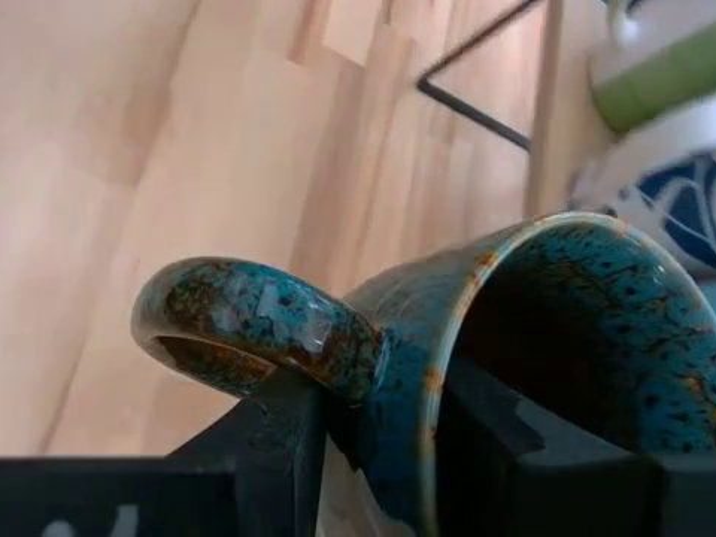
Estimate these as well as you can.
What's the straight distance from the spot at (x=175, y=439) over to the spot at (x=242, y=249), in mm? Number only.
127
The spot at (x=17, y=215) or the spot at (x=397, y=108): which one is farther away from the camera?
spot at (x=397, y=108)
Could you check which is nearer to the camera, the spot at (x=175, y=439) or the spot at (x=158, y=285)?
spot at (x=158, y=285)
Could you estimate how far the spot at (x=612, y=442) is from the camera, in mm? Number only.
135
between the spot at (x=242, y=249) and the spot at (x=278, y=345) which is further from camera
spot at (x=242, y=249)
